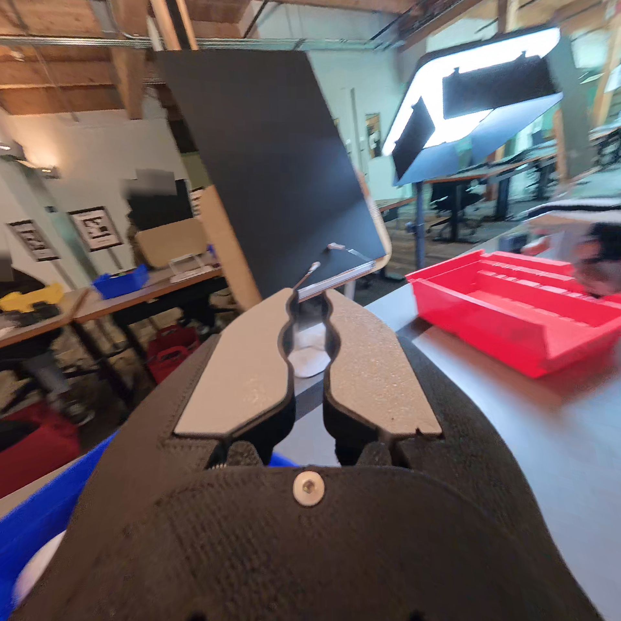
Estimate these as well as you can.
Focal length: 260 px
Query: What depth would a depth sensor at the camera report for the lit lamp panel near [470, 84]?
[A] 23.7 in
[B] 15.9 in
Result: [B]
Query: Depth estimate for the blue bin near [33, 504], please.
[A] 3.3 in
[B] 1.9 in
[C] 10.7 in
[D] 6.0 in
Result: [C]
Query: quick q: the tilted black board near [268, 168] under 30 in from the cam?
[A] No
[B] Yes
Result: [B]
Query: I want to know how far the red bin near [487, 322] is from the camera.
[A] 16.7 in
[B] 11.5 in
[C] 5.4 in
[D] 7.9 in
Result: [A]
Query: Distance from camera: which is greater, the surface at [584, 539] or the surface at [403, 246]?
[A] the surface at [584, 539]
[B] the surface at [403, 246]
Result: [B]
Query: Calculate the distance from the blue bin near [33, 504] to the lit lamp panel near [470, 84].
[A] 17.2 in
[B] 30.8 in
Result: [B]
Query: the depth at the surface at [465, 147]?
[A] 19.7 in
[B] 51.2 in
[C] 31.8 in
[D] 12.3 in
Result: [C]
